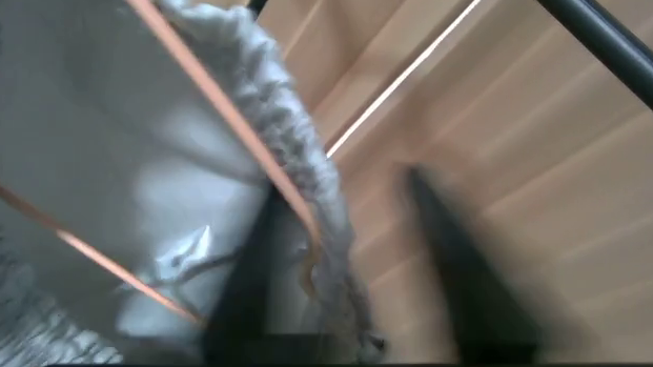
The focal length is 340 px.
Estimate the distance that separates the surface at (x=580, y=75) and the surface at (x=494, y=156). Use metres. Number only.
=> 0.133
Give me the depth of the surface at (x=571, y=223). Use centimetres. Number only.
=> 44.5
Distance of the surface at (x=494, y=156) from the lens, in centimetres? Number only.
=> 46.9
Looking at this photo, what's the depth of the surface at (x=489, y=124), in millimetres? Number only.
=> 457
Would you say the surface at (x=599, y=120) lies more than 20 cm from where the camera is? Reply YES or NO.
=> YES.
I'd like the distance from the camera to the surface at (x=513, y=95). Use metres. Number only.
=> 0.428
